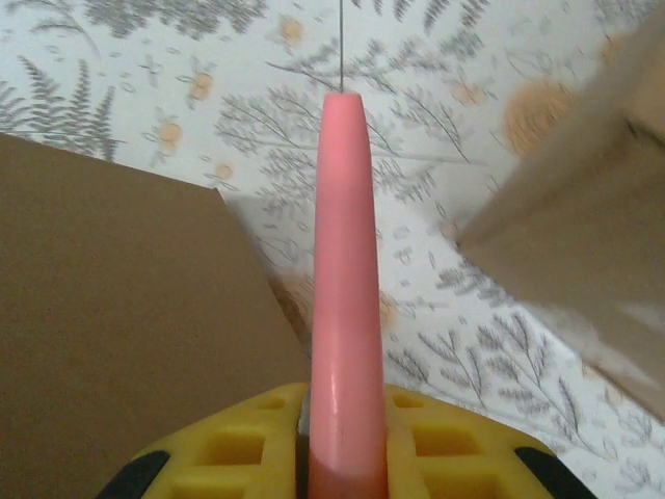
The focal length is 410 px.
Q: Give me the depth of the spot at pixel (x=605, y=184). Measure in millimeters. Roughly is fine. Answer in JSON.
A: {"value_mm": 71}
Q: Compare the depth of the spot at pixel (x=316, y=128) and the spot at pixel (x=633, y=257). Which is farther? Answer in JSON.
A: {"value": "spot at pixel (x=316, y=128)"}
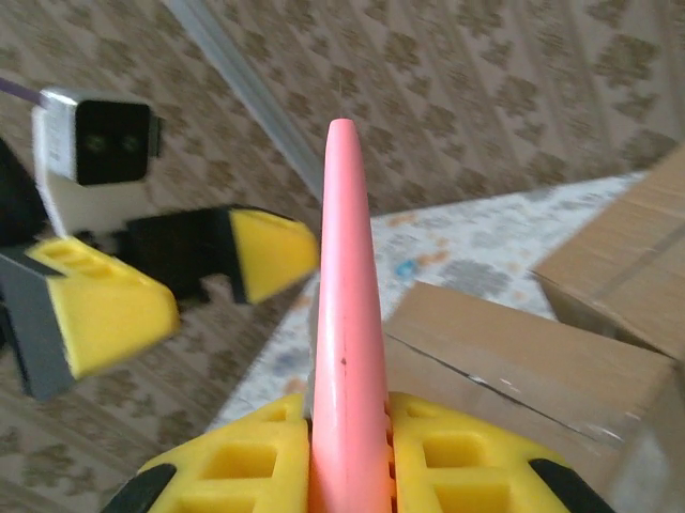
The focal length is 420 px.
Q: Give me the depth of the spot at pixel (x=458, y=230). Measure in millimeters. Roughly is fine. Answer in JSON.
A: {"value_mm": 746}
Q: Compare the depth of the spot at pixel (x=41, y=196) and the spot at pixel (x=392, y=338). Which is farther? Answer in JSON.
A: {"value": "spot at pixel (x=392, y=338)"}
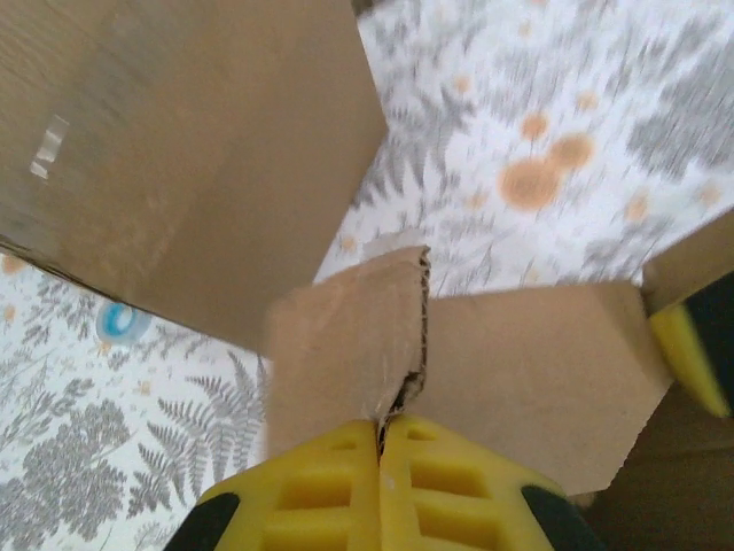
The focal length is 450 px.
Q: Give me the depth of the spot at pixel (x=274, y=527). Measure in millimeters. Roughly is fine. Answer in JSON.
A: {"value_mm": 58}
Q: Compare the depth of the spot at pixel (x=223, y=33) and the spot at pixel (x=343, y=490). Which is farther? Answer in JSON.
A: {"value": "spot at pixel (x=223, y=33)"}
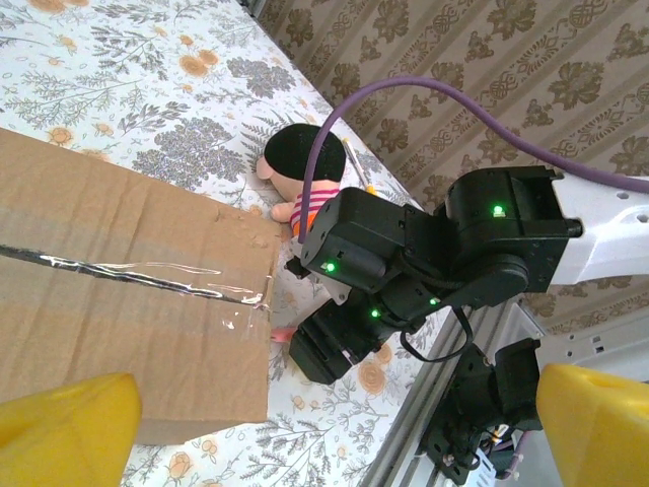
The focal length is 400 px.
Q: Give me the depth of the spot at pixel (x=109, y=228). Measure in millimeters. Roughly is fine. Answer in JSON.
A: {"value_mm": 218}
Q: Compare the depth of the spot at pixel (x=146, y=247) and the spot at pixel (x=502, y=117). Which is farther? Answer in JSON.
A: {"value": "spot at pixel (x=502, y=117)"}
